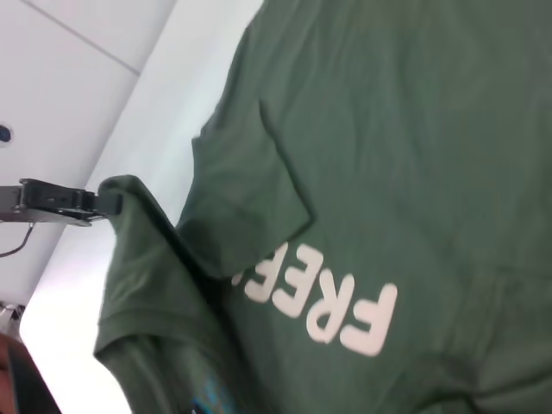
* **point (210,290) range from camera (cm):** 46.1
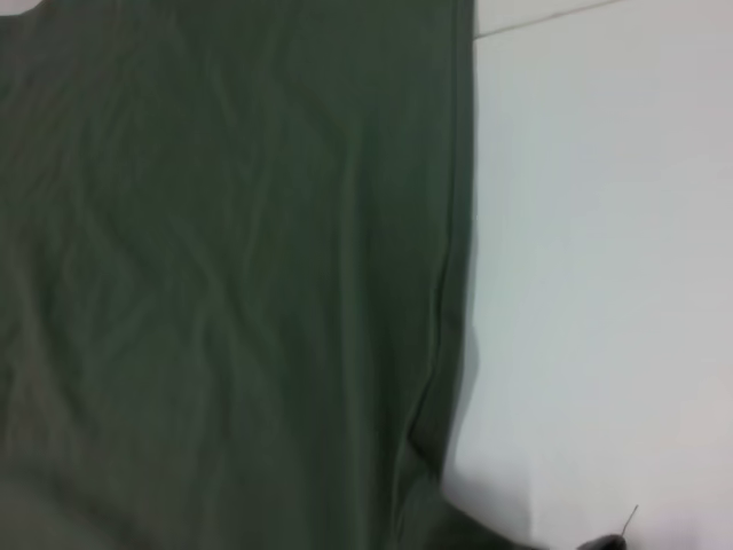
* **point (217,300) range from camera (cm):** 34.2
